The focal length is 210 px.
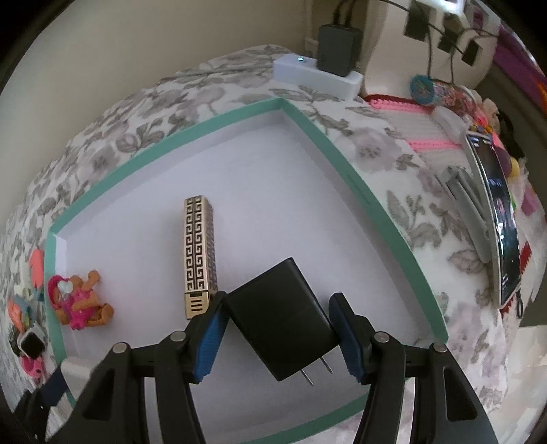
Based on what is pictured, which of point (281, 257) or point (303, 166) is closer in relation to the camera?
point (281, 257)

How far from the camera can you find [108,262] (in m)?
0.140

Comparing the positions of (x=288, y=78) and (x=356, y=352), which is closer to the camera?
(x=356, y=352)

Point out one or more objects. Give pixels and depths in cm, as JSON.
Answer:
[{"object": "gold patterned case", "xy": [200, 253], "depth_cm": 12.0}, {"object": "black charger", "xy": [284, 318], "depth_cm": 9.5}]

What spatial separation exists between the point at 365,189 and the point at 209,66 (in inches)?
14.19

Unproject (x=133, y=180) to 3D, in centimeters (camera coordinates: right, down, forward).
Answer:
(-13.6, -5.7, 16.0)

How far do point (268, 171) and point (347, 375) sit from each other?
16.2 cm

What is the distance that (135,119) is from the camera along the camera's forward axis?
0.714ft

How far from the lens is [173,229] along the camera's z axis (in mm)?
149

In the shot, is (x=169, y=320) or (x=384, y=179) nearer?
(x=169, y=320)

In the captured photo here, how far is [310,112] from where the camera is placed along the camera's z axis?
197 mm

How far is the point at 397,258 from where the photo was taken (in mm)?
121

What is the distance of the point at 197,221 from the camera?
0.417ft

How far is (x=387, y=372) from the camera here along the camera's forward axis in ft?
0.174

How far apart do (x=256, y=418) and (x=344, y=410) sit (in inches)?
2.25

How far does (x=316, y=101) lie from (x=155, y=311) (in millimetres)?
265

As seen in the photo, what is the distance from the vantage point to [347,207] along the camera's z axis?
0.150 metres

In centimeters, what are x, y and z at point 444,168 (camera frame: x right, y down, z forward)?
(20.3, -8.7, 18.3)
